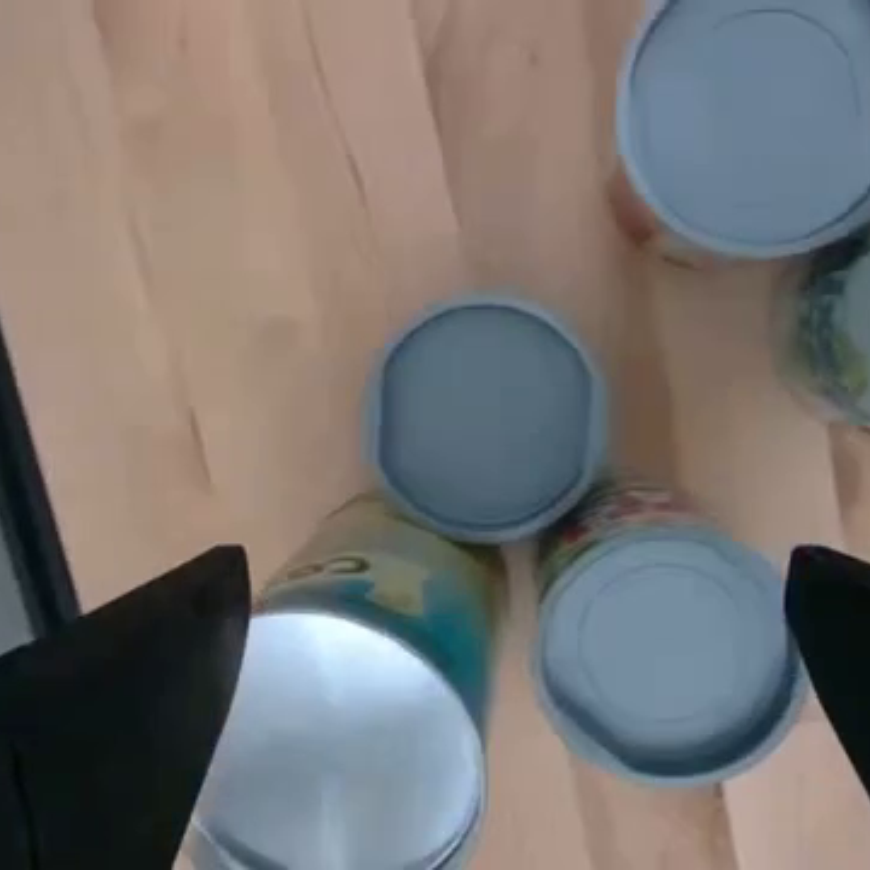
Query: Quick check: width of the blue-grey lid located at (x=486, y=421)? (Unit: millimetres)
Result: It measures about 63 mm.
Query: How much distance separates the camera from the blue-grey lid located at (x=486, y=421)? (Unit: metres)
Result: Depth: 0.207 m.
